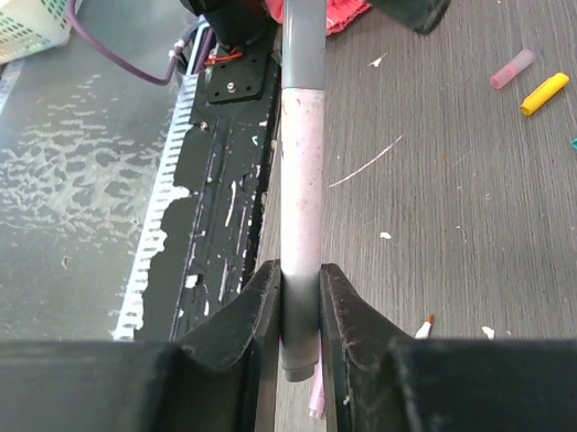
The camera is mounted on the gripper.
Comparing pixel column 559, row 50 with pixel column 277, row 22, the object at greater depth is pixel column 277, row 22.
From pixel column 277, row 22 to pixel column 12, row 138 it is 16.3 inches.
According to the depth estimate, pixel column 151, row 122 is 20.7 inches from the camera.
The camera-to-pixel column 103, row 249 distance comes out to 18.4 inches.
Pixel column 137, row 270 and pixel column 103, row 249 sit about 2.3 inches from each other.
